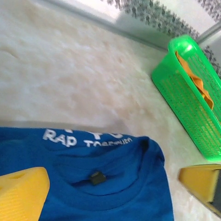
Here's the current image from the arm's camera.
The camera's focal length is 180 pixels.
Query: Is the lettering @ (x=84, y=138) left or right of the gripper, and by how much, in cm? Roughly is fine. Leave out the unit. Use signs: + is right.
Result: -7
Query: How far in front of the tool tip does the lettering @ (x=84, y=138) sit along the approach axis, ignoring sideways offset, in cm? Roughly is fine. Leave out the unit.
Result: 13
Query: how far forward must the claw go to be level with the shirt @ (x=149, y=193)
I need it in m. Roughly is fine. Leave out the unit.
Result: 0.11
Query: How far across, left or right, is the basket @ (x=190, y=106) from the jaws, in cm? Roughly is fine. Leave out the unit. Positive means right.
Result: 13
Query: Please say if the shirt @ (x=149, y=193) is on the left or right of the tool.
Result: right
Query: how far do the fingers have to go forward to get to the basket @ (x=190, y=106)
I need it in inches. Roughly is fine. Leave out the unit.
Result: 13
